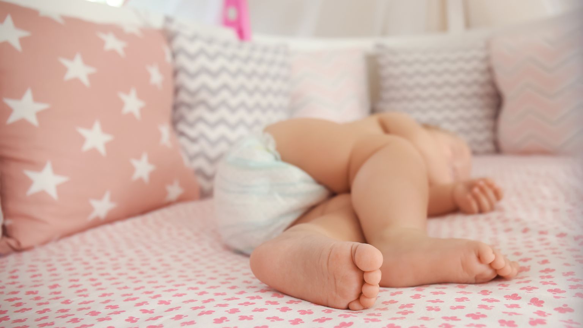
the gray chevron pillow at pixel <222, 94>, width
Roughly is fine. about 0.3 meters
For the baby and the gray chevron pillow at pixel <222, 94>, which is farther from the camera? the gray chevron pillow
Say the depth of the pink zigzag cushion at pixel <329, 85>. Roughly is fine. about 1.7 meters
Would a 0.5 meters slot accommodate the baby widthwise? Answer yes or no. yes
